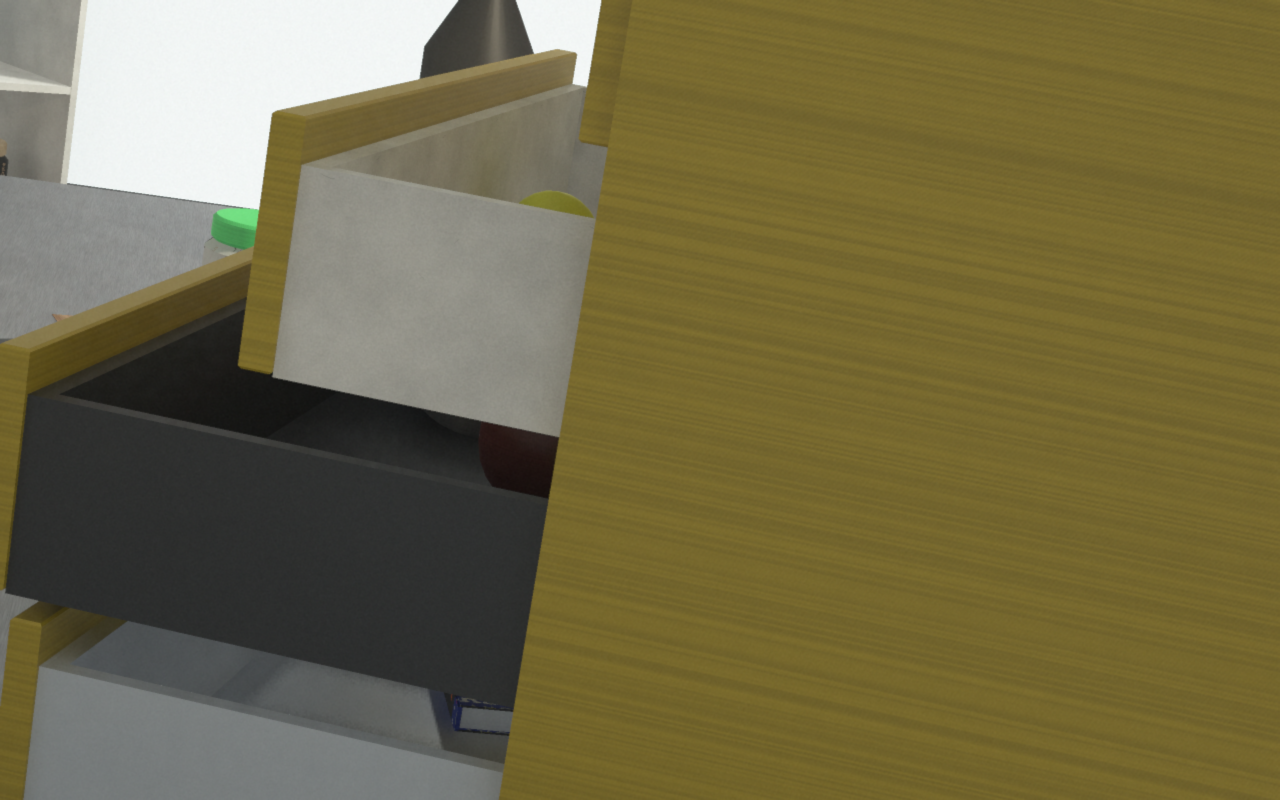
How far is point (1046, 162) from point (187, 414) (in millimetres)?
399

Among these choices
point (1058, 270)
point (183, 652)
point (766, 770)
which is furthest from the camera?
point (183, 652)

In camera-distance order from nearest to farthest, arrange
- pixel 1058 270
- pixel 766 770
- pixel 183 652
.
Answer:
pixel 1058 270, pixel 766 770, pixel 183 652

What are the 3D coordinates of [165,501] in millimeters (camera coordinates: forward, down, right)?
(800, 35, -165)

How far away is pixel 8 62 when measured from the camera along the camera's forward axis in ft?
8.45

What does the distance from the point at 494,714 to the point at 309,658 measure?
0.753ft

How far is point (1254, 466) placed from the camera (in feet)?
2.37

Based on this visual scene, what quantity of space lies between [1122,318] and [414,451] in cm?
45.1

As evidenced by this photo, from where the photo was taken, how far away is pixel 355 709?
3.353ft

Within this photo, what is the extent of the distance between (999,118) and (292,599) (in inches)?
11.54

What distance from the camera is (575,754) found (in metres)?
0.78

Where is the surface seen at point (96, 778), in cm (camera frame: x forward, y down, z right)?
(82.6, 13.6, -19.5)

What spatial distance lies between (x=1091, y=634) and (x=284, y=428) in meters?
0.47

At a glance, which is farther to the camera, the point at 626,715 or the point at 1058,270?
the point at 626,715

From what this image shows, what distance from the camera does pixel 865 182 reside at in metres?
0.73

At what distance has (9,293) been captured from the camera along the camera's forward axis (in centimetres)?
174.2

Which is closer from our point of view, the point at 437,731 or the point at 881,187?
the point at 881,187

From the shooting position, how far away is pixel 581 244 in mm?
757

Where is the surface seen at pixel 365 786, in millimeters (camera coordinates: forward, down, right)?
(808, 136, -97)

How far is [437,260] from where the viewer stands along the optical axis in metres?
0.77

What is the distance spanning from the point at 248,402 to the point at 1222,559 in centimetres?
47.0

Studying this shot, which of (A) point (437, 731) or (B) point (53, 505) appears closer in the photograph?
(B) point (53, 505)

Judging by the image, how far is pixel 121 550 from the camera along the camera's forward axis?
807 millimetres
